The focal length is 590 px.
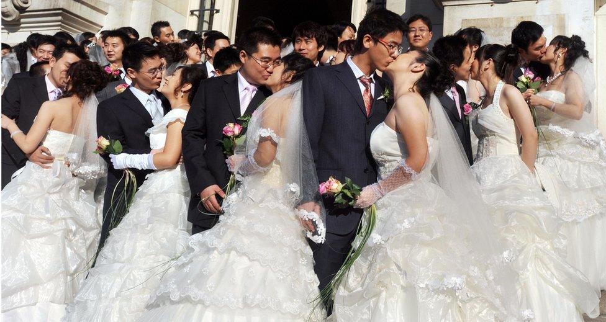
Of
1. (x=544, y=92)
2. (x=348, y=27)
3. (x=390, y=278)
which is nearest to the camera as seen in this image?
(x=390, y=278)

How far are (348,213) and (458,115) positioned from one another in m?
1.60

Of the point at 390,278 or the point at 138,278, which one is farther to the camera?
the point at 138,278

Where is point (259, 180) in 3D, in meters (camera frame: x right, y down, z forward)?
(-0.27, 0.12, 3.69)

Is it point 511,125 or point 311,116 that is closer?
point 311,116

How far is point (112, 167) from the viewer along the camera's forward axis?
4828 mm

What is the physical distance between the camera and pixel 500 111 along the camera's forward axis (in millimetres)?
4539

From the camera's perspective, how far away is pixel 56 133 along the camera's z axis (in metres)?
5.20

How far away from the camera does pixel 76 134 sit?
5250 mm

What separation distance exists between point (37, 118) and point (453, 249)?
375 centimetres

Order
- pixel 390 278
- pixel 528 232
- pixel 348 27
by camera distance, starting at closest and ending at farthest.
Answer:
pixel 390 278 → pixel 528 232 → pixel 348 27

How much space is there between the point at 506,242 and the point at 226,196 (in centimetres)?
183

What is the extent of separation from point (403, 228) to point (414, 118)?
24.7 inches

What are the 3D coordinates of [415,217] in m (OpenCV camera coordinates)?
(0.64, 0.32, 3.35)

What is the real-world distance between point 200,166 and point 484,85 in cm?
235

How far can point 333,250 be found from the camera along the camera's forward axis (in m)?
3.57

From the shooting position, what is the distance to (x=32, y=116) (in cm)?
567

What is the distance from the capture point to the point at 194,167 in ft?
13.5

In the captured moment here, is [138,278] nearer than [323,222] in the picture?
No

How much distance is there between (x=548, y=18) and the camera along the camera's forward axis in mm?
6242

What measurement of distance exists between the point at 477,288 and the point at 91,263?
10.8ft

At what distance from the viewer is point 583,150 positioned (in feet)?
16.4

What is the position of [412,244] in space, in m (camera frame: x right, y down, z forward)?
(0.61, 0.46, 3.29)
